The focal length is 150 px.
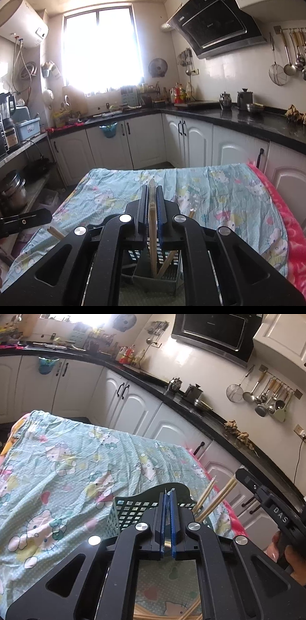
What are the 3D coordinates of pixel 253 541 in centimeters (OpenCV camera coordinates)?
(57.8, 45.3, 65.6)

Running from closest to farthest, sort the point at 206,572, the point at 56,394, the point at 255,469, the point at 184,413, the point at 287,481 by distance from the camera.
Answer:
the point at 206,572 < the point at 255,469 < the point at 184,413 < the point at 287,481 < the point at 56,394

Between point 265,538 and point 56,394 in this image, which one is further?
point 56,394

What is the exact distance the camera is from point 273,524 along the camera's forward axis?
572 mm

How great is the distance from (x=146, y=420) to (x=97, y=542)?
0.972 metres

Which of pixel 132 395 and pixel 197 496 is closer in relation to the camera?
pixel 197 496

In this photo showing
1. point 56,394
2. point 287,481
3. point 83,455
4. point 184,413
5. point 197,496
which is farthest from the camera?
point 56,394

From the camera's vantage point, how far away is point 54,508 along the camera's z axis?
0.818ft

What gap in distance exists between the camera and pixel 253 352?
75.2cm

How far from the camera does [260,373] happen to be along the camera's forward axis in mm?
825

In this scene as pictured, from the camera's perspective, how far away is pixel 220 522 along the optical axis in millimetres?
445

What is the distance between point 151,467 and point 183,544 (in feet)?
1.426

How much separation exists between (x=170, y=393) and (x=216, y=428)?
1.679 feet

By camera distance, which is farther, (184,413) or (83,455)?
(184,413)

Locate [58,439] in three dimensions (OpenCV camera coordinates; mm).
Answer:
(-293, -81, 388)

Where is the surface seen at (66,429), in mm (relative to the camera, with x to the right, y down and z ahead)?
(-297, -124, 442)

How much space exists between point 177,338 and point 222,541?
70.60 inches

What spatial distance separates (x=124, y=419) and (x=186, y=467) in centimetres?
70.7

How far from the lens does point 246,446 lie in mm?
931

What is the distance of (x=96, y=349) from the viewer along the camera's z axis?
4.068 ft

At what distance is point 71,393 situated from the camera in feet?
3.719

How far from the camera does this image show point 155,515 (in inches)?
3.74

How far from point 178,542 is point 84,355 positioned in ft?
5.204
